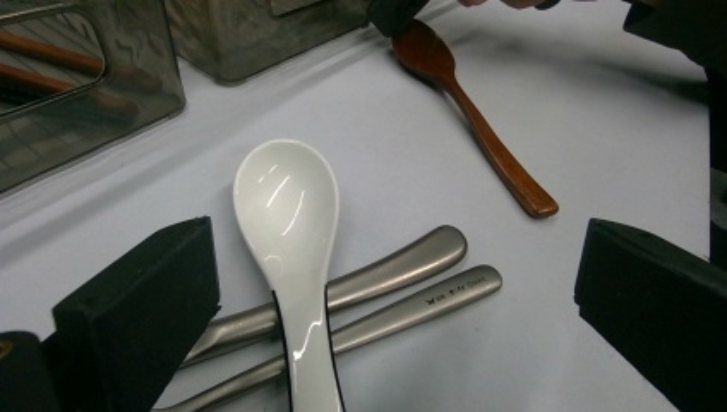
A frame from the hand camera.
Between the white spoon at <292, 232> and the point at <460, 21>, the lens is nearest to the white spoon at <292, 232>.
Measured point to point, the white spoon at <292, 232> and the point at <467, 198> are 9.3cm apart.
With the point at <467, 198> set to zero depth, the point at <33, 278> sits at -6.0cm.
